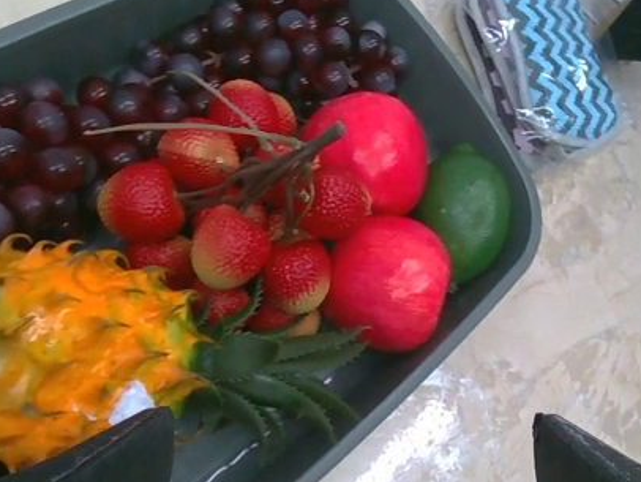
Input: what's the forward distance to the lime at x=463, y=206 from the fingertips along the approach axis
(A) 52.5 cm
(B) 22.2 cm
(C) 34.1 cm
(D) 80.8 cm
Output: (B) 22.2 cm
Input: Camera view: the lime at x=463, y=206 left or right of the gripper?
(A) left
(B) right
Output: (B) right
